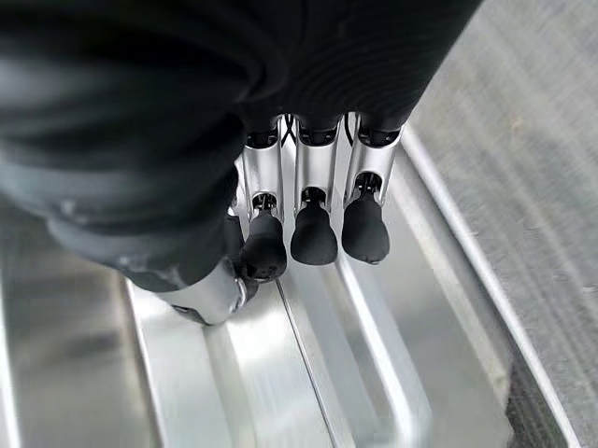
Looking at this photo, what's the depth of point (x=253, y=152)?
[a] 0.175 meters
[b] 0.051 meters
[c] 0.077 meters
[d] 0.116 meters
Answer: d
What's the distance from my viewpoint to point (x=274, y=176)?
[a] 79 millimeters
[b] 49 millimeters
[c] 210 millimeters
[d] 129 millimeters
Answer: d
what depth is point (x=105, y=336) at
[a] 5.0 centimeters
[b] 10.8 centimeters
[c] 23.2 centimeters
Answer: b
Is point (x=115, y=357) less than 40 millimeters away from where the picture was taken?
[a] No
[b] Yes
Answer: a
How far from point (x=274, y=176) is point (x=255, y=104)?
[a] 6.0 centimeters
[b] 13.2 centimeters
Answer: a
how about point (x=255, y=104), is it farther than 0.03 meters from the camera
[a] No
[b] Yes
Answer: b
